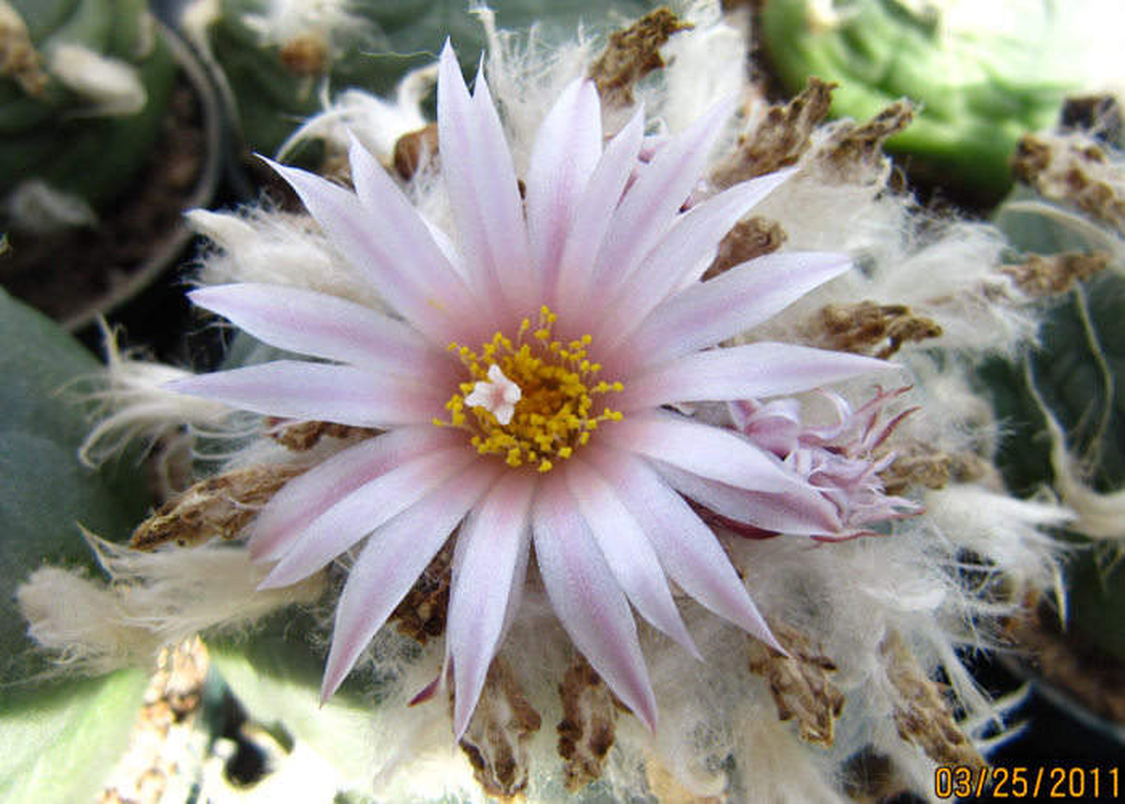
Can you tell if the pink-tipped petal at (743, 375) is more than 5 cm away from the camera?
Yes.
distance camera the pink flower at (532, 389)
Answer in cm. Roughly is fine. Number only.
8
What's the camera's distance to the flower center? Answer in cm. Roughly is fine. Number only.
8
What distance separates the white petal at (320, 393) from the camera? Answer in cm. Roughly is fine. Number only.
7
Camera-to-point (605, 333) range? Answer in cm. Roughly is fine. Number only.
8
